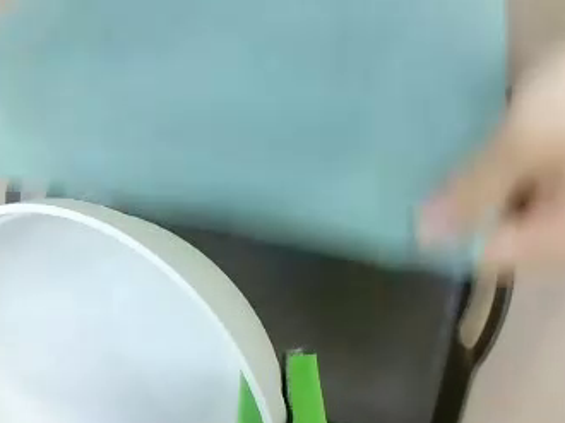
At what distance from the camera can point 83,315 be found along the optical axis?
6.52 inches

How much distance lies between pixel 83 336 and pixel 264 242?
0.307 m

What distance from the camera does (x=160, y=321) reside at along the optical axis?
6.32 inches

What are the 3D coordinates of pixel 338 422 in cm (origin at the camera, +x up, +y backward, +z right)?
(-15.9, -45.0, 4.2)

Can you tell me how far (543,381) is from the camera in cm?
40.8

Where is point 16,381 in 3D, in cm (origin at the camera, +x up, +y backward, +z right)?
(-5.0, -16.9, -7.9)

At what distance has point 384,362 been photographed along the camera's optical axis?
1.446 ft

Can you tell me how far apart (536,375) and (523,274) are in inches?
2.92

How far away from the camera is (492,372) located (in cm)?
42.1

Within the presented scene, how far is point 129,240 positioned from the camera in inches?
5.13

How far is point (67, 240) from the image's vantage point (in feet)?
0.517

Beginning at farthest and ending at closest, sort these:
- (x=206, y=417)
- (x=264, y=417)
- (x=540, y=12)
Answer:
(x=540, y=12), (x=206, y=417), (x=264, y=417)

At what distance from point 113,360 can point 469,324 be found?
31.4 centimetres

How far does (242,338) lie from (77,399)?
0.236ft

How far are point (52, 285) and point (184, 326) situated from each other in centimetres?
4.0

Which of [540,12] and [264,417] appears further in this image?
[540,12]

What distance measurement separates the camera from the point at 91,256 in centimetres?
15.9

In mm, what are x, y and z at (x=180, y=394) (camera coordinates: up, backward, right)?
(-50, -164, -28)

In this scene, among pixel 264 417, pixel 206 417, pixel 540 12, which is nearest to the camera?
pixel 264 417

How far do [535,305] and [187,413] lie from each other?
32.3 cm

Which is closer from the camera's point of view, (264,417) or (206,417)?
(264,417)

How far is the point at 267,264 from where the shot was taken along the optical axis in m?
0.470
